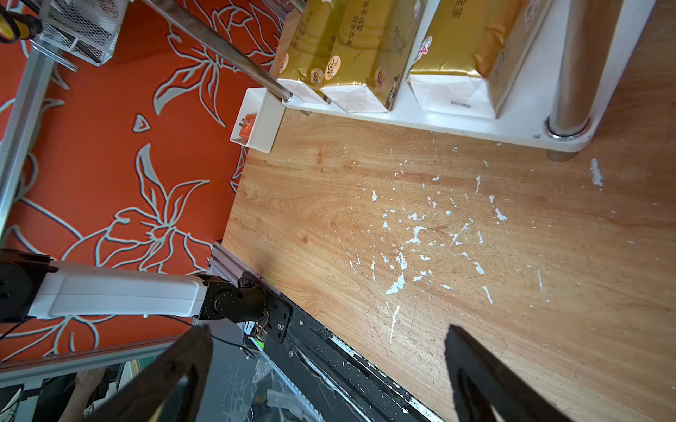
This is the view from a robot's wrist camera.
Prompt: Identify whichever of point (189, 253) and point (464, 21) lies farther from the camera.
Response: Looks like point (189, 253).

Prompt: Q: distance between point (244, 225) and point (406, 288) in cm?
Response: Roughly 48.1 cm in a straight line.

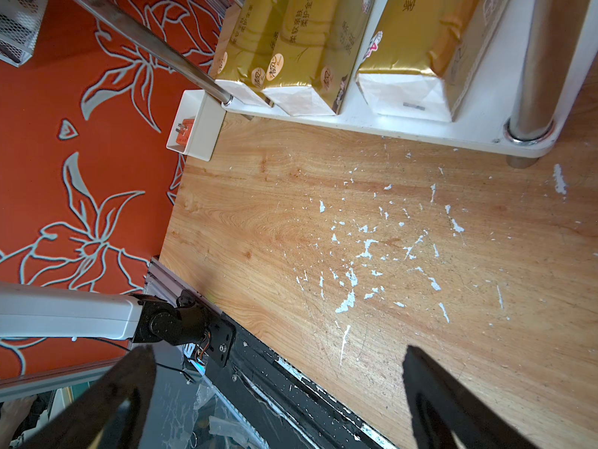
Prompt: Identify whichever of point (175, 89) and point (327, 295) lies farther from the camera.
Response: Looks like point (175, 89).

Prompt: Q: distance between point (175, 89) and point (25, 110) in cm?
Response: Roughly 32.5 cm in a straight line.

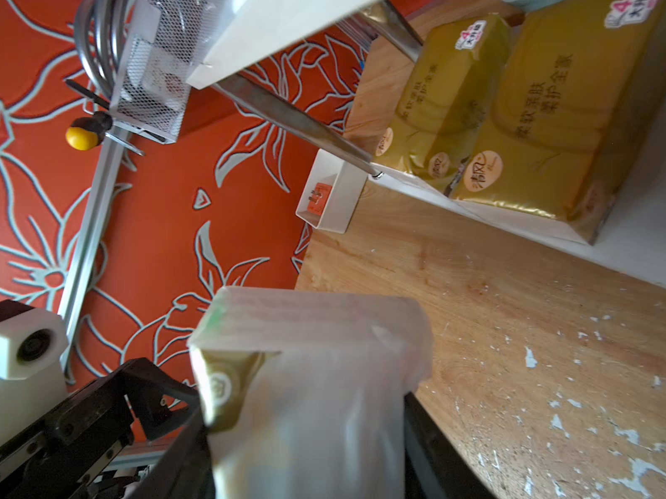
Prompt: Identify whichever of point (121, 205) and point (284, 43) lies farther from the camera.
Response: Looks like point (121, 205).

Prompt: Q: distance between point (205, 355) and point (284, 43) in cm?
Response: Roughly 8.6 cm in a straight line.

